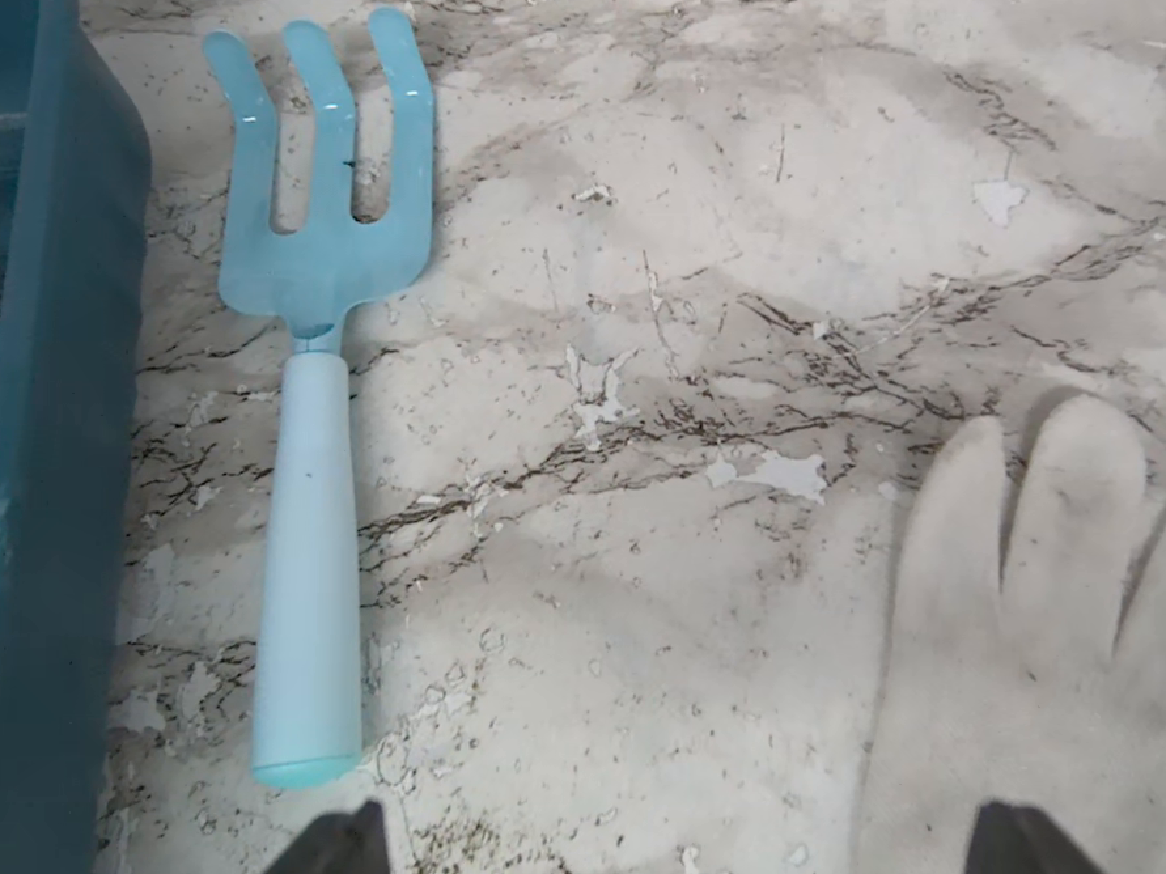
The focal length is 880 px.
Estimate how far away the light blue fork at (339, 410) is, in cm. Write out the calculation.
Actual size: about 19.7 cm
Edge pixels: (316, 25), (361, 751)
Apparent size = sqrt((361 - 316)^2 + (751 - 25)^2) = 727 px
Distance = focal length * actual size / apparent size = 880 * 19.7 / 727 = 23.8 cm
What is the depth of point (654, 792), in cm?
21.6
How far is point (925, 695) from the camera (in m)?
0.217
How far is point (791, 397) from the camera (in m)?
0.251
